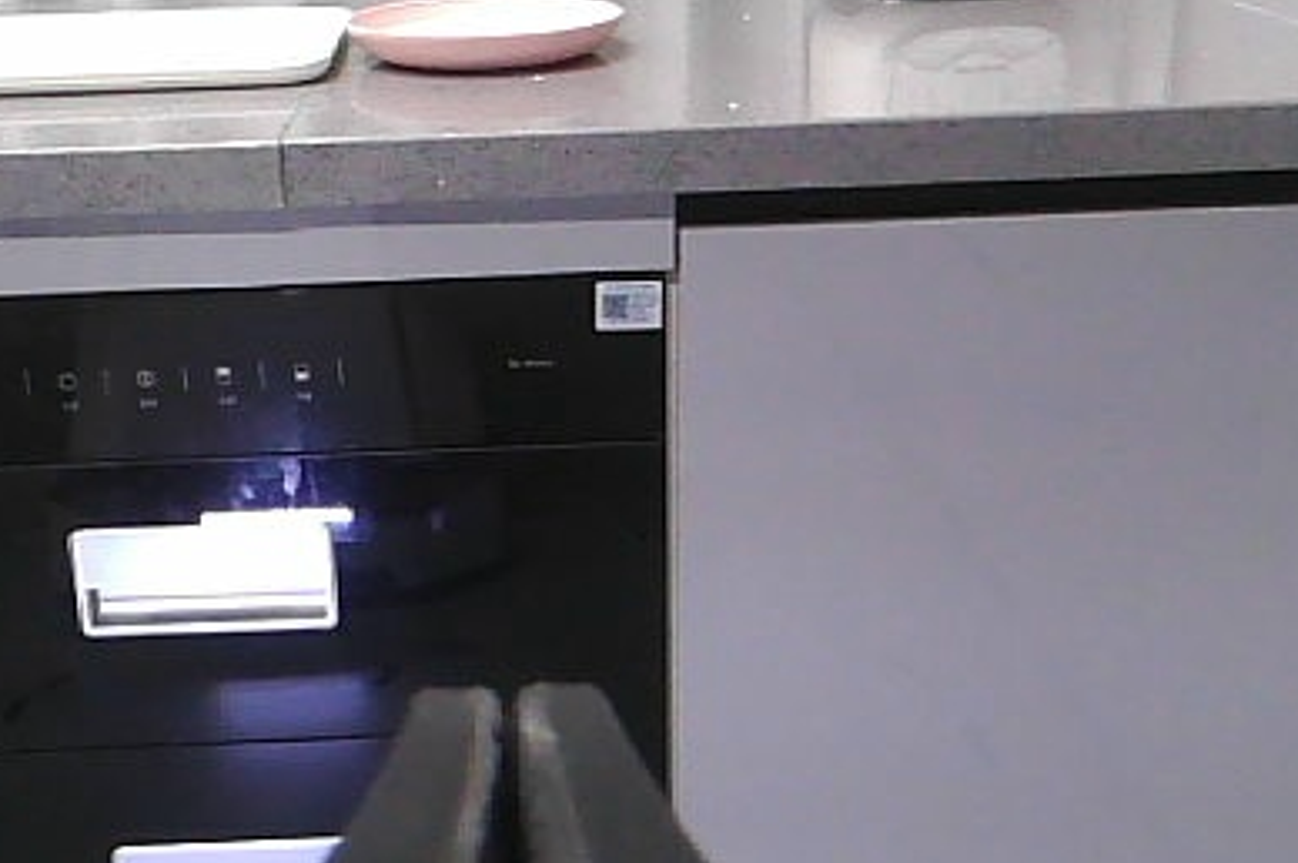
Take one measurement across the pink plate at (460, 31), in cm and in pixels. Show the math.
True span ~ 17.7 cm
Edge pixels: (349, 31), (610, 31)
Apparent span = 610 - 349 = 261 px
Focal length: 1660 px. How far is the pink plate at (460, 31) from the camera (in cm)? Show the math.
Distance = focal length * true span / apparent span = 1660 * 17.7 / 261 = 112.6 cm
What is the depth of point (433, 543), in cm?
104.4
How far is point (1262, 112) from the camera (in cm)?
92.8
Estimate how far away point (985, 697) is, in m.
1.094
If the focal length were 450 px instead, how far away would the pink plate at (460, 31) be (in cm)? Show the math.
Distance = focal length * true span / apparent span = 450 * 17.7 / 261 = 30.5 cm
